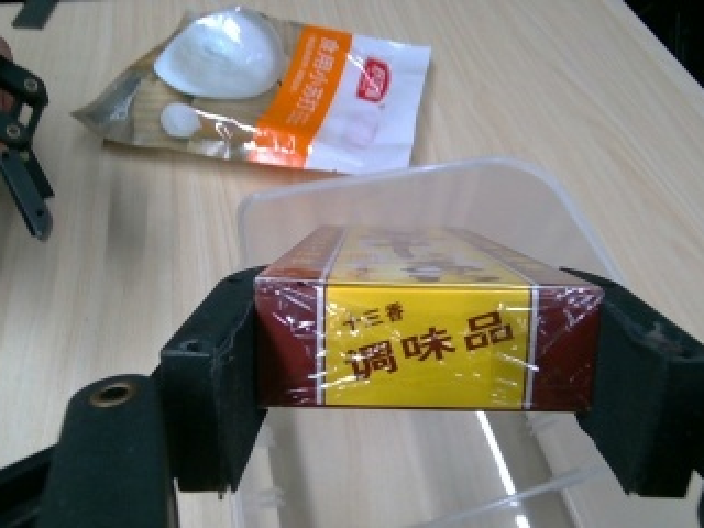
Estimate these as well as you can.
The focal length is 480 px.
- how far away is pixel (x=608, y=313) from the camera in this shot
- 7.7cm.
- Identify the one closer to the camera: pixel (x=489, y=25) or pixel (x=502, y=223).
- Pixel (x=502, y=223).
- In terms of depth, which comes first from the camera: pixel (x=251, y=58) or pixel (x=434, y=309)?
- Pixel (x=434, y=309).
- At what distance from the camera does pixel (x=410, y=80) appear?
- 34.7cm.
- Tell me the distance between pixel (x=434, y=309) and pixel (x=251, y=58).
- 31.0cm.
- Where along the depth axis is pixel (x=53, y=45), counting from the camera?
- 36.7cm.
